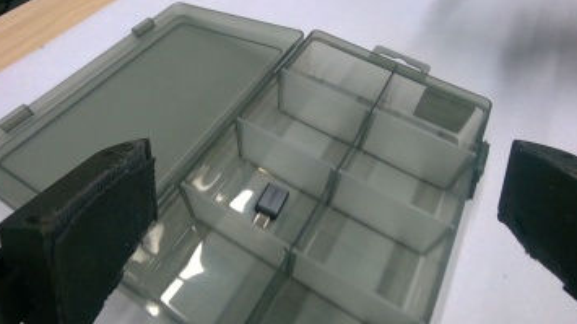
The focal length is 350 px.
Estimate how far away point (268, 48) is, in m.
0.275
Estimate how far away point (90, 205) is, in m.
0.061
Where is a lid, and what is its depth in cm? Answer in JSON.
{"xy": [169, 83], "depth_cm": 26.6}
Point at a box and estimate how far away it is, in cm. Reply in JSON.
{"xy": [317, 116], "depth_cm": 24.1}
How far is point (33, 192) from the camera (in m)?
0.204
